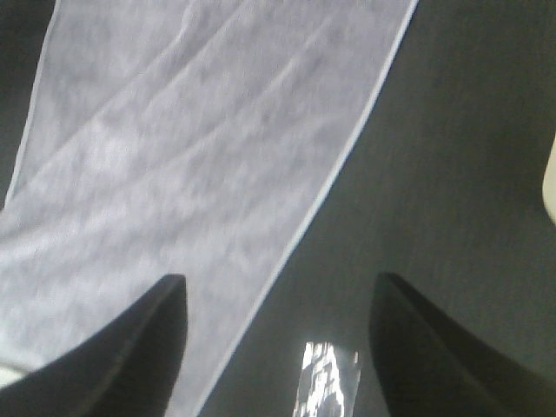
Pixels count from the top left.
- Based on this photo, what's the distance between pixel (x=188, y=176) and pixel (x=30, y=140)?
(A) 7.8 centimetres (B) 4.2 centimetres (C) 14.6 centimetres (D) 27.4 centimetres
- C
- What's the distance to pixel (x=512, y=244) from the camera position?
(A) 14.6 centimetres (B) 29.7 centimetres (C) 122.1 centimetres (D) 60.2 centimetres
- B
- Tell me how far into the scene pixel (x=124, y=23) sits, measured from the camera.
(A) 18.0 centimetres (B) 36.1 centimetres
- B
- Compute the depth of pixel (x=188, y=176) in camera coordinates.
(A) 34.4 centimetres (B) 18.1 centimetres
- A
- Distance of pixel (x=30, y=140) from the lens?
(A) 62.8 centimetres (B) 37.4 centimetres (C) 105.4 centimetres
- B
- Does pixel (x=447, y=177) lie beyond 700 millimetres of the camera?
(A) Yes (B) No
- B
